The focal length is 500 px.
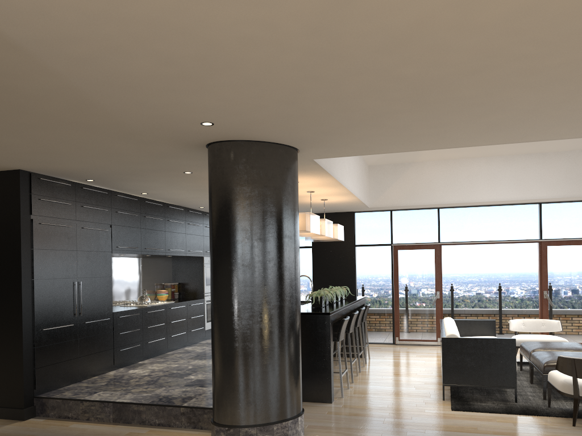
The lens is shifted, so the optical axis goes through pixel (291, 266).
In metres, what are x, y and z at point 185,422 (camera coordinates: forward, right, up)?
(5.07, -1.07, -1.58)

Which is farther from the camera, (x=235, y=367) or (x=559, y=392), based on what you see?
(x=559, y=392)

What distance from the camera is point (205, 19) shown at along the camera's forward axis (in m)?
2.26

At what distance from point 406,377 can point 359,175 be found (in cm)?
346

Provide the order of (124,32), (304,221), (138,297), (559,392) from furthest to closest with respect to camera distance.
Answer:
(138,297)
(304,221)
(559,392)
(124,32)

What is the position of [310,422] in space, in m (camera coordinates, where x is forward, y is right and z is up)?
(5.20, 0.20, -1.62)

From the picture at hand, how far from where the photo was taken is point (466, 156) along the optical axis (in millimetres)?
9190

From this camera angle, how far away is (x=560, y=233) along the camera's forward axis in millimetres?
9370

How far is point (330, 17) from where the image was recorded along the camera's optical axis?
7.43ft

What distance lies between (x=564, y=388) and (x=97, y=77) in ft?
16.4

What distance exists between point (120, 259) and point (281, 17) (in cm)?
671

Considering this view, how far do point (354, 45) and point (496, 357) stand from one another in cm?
437

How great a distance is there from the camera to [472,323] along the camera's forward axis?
7.70m

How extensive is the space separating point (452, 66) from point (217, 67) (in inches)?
52.2

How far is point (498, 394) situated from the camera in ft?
19.9

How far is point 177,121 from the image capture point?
381 centimetres

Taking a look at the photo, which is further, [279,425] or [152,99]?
[279,425]

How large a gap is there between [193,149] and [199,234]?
4952 mm

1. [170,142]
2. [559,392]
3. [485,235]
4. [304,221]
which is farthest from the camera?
[485,235]

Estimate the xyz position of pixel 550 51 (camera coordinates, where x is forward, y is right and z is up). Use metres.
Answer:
(2.68, 1.38, 1.15)

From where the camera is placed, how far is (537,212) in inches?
373

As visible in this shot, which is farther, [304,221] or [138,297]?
[138,297]

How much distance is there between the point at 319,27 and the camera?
7.74 ft
